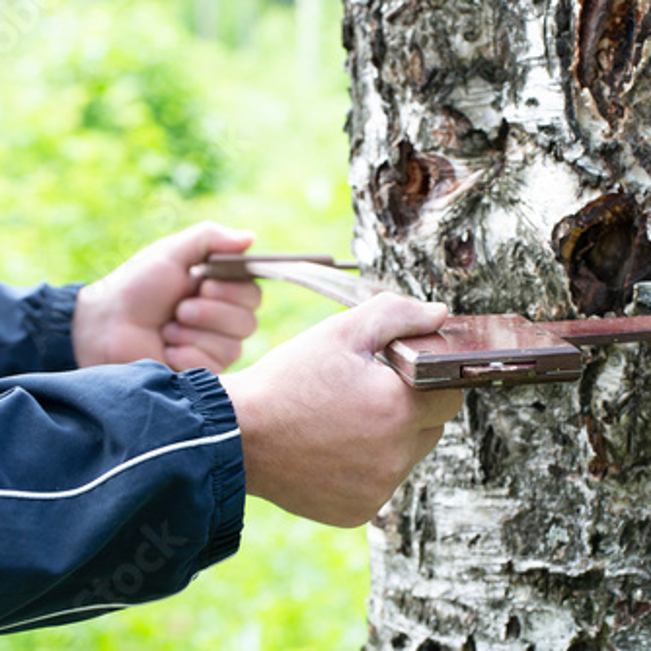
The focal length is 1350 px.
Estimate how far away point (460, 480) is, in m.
0.825
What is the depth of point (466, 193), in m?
0.803
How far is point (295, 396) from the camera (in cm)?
69.0
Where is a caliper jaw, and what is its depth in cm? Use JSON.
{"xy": [484, 353], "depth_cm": 64.0}
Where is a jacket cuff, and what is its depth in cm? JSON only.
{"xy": [221, 466], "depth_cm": 67.6}
